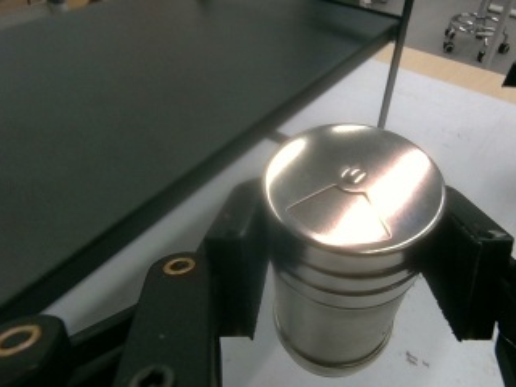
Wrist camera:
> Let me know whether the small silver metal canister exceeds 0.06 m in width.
no
